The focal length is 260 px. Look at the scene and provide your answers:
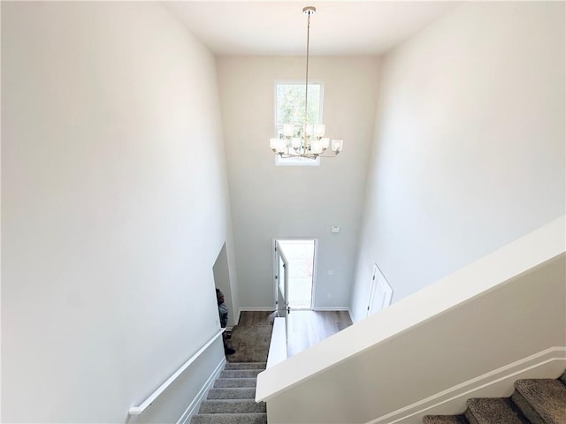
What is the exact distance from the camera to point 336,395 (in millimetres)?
1484

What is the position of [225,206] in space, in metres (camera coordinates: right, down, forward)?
(-1.05, -0.10, 4.76)

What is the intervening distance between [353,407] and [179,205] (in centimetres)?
217

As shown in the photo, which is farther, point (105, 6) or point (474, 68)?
point (474, 68)

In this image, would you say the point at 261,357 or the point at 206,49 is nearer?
the point at 206,49

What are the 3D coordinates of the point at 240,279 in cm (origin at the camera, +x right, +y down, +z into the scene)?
(-96, 152, 591)

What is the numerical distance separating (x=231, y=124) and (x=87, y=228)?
12.1 feet

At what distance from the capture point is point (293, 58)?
423cm

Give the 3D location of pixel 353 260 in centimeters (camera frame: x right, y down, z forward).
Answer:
(154, 106, 578)

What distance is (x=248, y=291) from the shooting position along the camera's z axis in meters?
6.02

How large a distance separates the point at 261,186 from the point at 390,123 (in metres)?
2.48

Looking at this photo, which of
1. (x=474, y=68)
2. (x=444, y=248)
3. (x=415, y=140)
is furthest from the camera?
(x=415, y=140)

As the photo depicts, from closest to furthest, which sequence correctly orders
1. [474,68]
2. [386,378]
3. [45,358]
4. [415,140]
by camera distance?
[45,358] → [386,378] → [474,68] → [415,140]

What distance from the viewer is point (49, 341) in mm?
1102

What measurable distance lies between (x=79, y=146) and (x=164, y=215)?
1.08 meters

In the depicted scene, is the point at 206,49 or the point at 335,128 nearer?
the point at 206,49

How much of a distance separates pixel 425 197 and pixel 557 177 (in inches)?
56.3

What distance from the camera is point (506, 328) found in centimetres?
117

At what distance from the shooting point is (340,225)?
547cm

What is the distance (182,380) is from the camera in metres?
2.49

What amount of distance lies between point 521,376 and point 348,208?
412 cm

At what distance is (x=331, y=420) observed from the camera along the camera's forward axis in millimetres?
1583

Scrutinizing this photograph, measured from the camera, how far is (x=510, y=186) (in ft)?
6.09
